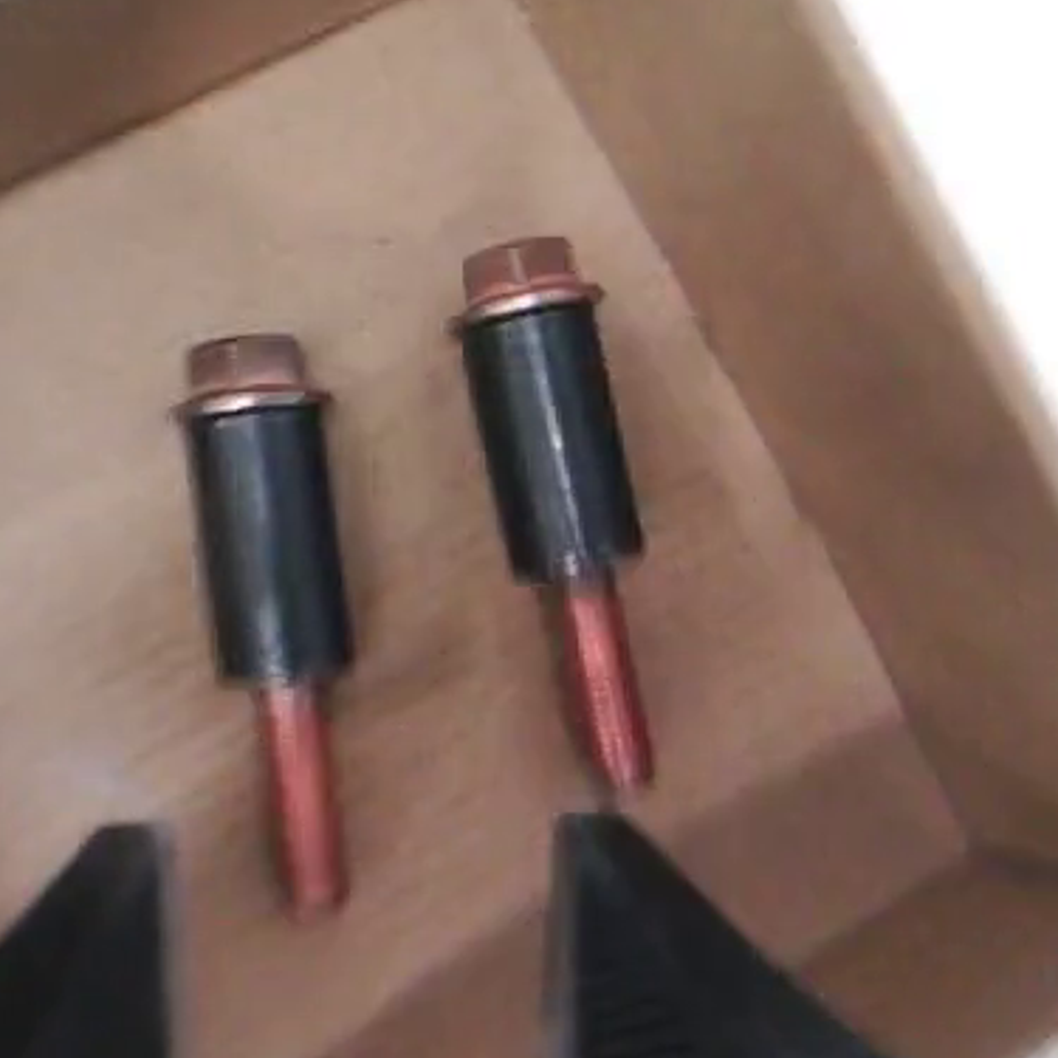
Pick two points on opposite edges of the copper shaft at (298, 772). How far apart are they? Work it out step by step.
Actual size ≈ 3.2 cm
Edges: (287, 685), (318, 917)
Size in pixels = sqrt((318 - 287)^2 + (917 - 685)^2) = 234 px
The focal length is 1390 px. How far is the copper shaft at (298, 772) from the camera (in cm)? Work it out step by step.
Distance from the camera = focal length * actual size / size in pixels = 1390 * 3.2 / 234 = 19.0 cm
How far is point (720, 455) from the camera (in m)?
0.221
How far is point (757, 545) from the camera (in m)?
0.222
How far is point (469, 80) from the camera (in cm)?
21.5
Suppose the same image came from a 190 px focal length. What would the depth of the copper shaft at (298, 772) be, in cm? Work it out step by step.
Distance from the camera = focal length * actual size / size in pixels = 190 * 3.2 / 234 = 2.6 cm
